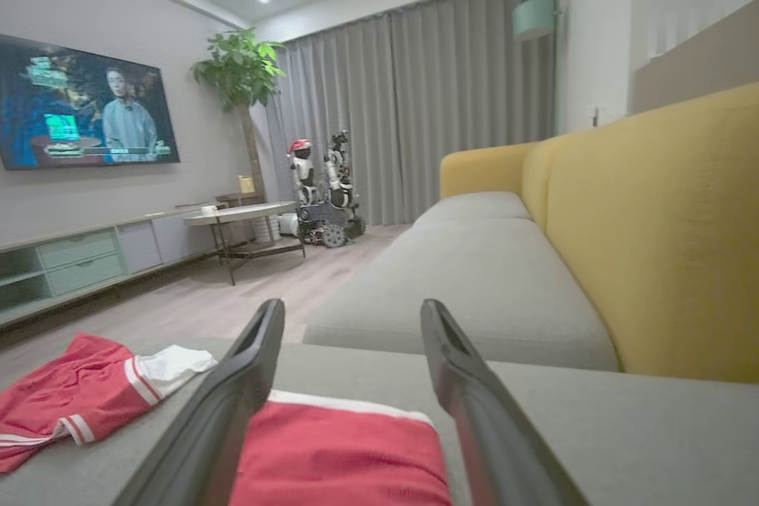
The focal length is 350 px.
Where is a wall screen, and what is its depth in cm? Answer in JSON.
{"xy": [74, 105], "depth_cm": 208.6}
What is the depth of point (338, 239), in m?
3.004
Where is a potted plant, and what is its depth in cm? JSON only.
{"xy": [241, 71], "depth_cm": 310.7}
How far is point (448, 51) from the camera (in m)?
3.184
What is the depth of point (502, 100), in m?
3.137
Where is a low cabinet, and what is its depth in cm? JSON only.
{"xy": [38, 259], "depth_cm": 174.4}
